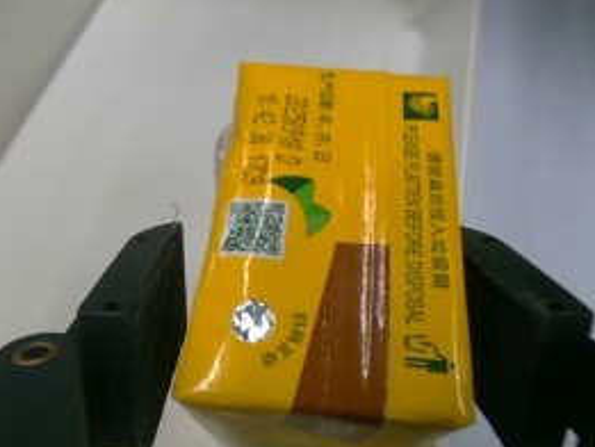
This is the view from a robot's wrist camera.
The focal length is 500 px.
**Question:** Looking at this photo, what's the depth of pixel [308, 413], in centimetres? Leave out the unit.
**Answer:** 6.8

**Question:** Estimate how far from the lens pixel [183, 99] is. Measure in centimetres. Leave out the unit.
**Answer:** 22.9

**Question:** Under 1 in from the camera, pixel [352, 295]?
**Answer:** no

